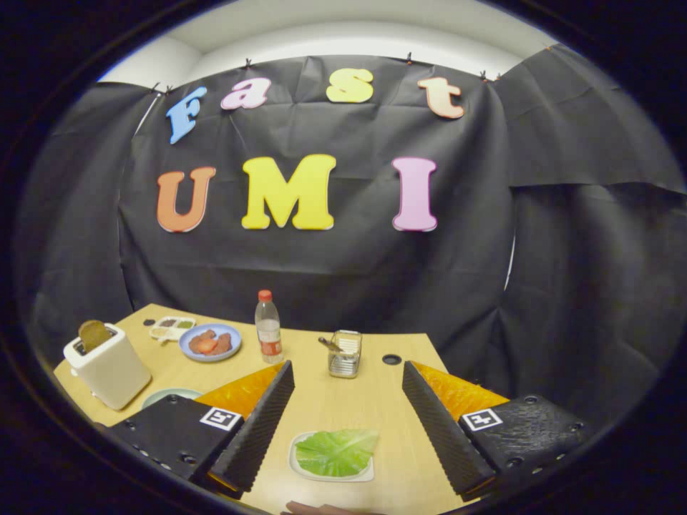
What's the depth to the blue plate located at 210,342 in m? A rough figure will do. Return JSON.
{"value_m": 0.55}

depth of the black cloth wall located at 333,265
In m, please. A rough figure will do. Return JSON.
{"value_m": 0.85}

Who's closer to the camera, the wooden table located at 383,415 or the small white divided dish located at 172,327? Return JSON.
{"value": "wooden table"}

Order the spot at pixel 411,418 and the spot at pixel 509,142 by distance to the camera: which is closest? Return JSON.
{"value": "spot at pixel 411,418"}

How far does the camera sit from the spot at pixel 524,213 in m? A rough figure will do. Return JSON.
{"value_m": 0.68}

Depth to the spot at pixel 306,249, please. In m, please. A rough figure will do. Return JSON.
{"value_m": 0.84}

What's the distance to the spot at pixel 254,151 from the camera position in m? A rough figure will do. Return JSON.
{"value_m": 0.78}

